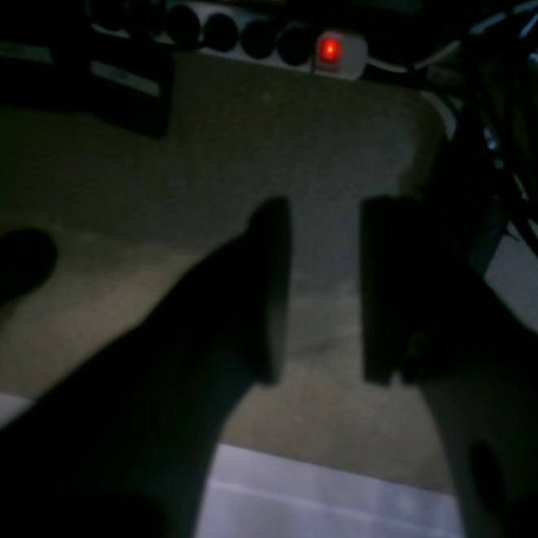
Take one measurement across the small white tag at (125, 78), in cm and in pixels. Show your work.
Real size: about 8.4 cm
Edges: (91, 66), (159, 91)
Apparent size = sqrt((159 - 91)^2 + (91 - 66)^2) = 72 px
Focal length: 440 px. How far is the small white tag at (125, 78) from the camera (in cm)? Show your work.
Distance from the camera = focal length * real size / apparent size = 440 * 8.4 / 72 = 51.3 cm
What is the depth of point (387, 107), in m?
0.54
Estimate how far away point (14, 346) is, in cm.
88.3
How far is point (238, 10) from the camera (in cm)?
43.4
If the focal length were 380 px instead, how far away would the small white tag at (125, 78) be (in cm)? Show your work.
Distance from the camera = focal length * real size / apparent size = 380 * 8.4 / 72 = 44.3 cm
